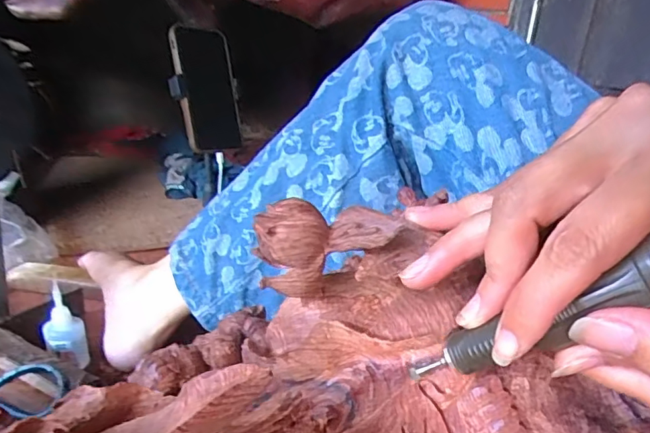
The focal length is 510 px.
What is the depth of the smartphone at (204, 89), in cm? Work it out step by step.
Edge pixels: (193, 26), (208, 153)
Real size parallel to the image plane ≈ 17.2 cm
Size in the image = √((208 − 193)² + (153 − 26)²) = 128 px
Depth = focal length × real size ÷ size in the image = 510 × 17.2 ÷ 128 = 68.5 cm
